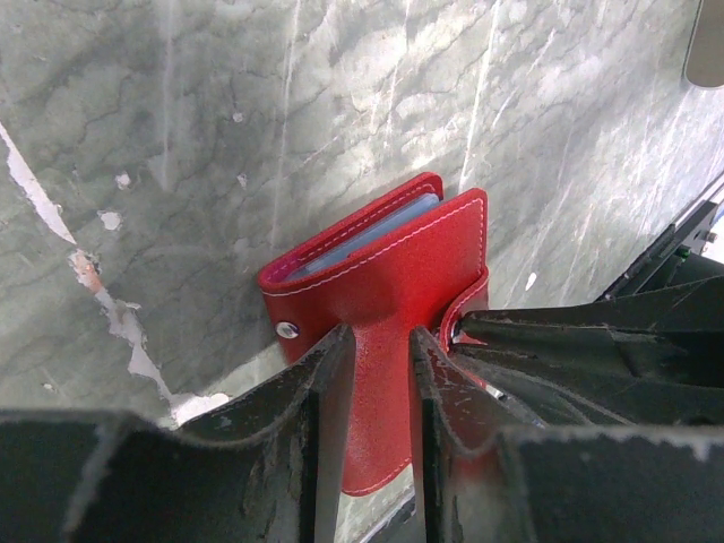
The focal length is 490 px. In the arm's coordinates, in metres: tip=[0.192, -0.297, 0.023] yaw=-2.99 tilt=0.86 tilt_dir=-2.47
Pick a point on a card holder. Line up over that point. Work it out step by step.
Card holder: at (408, 282)
Spot straight below the gripper: (369, 325)
Gap right in the image ≈ 0.016 m
Gap up in the image ≈ 0.010 m
Image right, in the arm's axes = (cos(yaw), sin(yaw)) = (cos(-2.99), sin(-2.99)) = (-0.989, -0.151)
Image up, in the arm's axes = (-sin(yaw), cos(yaw)) = (0.151, -0.989)
Move = gap right × image right + gap up × image up = 0.016 × (-0.989, -0.151) + 0.010 × (0.151, -0.989) = (-0.014, -0.012) m
Target = tip + move = (0.192, -0.297) + (-0.014, -0.012) = (0.178, -0.309) m
Distance to move = √((-0.014)² + (-0.012)²) = 0.018 m
Lined up before moving (within 0.02 m)? 0.018 < 0.02, so yes
